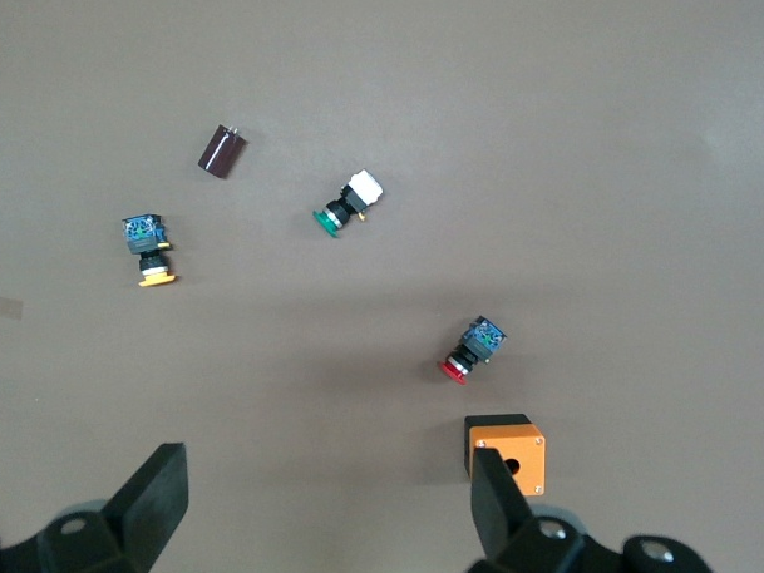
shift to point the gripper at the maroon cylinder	13.5 cm left, then 16.5 cm up
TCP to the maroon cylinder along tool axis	38.5 cm
